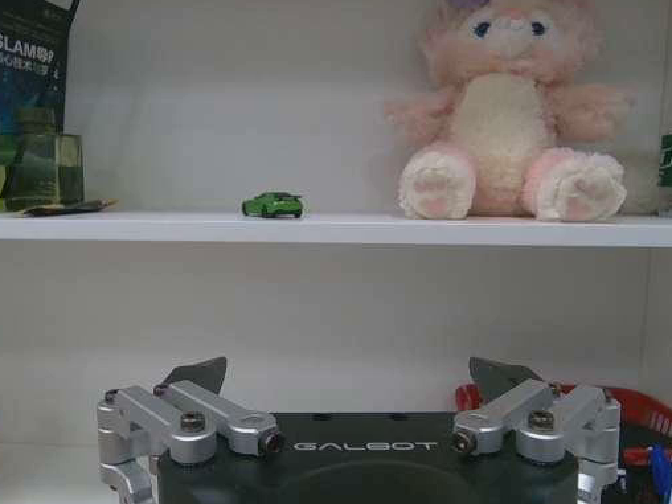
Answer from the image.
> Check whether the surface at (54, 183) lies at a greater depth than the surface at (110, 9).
nope
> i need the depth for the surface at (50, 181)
The depth is 56.1 cm.
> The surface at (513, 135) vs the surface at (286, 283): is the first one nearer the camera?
yep
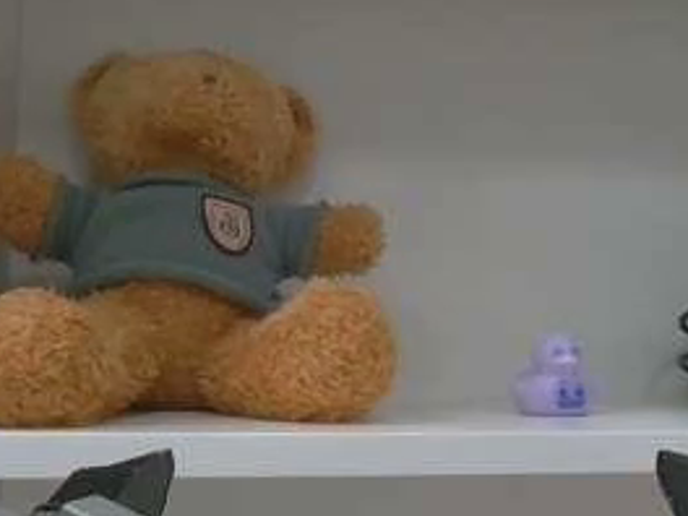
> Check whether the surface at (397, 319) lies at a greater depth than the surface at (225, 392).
yep
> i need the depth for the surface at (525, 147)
The depth is 70.4 cm.
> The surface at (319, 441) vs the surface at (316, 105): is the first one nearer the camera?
yep
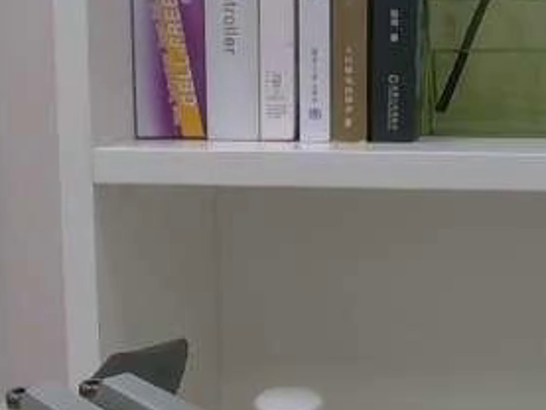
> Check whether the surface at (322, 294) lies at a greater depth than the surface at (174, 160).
yep
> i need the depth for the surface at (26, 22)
The depth is 64.5 cm.
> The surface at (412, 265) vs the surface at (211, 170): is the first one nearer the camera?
nope
